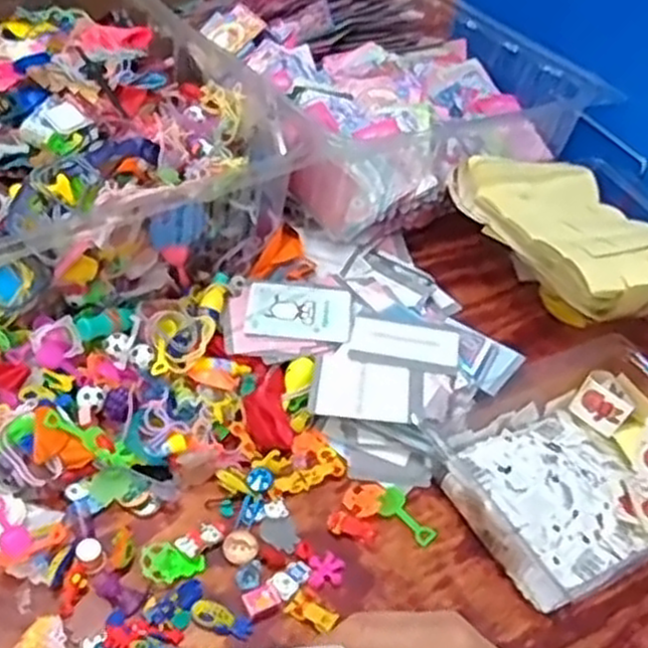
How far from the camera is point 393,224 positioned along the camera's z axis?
2.569ft

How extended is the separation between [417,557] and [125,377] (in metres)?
0.267

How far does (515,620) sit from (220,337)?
0.312 metres

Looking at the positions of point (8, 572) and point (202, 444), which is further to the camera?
point (202, 444)

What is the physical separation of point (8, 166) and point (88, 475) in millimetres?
258

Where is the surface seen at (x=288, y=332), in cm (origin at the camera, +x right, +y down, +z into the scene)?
(-3.1, 0.7, 66.2)

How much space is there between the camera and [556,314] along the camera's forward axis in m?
0.749

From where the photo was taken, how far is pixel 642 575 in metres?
0.568

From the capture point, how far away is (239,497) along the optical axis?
568 millimetres

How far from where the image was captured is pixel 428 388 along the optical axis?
619 millimetres

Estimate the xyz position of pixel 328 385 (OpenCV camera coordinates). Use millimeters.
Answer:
(3, 49, 623)

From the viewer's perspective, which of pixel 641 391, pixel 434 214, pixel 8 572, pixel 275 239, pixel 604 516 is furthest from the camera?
pixel 434 214

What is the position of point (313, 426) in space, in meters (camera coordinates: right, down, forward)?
(-0.009, 0.081, 0.617)

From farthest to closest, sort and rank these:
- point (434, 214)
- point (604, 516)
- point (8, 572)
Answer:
point (434, 214), point (604, 516), point (8, 572)

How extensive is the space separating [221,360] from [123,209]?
148mm

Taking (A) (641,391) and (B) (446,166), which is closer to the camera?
(A) (641,391)

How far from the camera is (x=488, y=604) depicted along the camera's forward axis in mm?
536

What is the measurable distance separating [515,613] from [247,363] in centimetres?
27.7

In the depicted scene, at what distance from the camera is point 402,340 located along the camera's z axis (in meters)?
0.665

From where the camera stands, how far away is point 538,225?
0.694m

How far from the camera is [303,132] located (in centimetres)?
68.5

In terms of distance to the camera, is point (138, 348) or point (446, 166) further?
point (446, 166)

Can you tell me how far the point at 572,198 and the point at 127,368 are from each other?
1.481 feet
